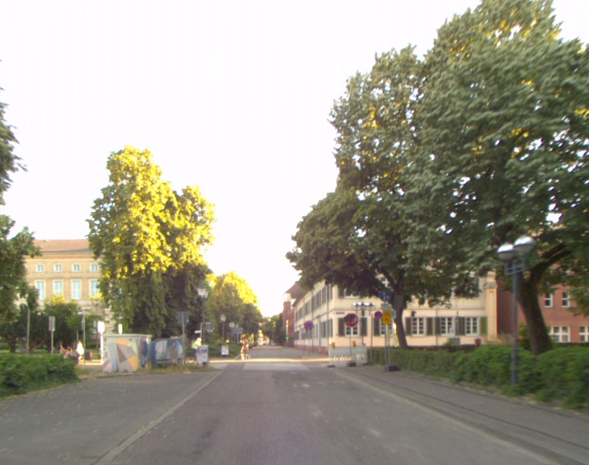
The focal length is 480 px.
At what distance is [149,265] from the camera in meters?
47.0

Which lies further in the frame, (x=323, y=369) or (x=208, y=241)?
(x=208, y=241)

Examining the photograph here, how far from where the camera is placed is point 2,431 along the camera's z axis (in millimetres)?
7684

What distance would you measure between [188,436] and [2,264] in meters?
22.2

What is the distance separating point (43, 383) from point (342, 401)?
9.26m

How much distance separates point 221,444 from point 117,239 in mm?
40060

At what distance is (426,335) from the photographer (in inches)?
1629

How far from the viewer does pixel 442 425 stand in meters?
9.11

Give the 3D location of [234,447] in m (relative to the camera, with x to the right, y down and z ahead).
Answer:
(-0.95, 3.32, 6.92)

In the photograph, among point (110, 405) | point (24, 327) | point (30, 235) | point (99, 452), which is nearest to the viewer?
point (99, 452)

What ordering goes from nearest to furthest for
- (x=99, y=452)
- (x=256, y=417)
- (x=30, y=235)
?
1. (x=99, y=452)
2. (x=256, y=417)
3. (x=30, y=235)

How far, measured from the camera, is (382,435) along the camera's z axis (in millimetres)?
8064

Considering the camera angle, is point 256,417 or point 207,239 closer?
point 256,417

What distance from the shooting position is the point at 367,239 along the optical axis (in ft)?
69.8

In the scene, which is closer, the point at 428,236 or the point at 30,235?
the point at 428,236

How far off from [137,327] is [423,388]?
39.9 metres

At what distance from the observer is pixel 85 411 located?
10.2m

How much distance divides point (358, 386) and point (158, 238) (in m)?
33.5

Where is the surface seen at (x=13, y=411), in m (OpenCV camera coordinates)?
(-6.46, 3.99, 9.95)

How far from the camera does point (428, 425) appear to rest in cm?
912

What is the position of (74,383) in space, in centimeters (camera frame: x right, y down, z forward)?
(-780, 518, 1567)

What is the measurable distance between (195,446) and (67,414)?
444cm

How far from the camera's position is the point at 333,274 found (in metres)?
24.7
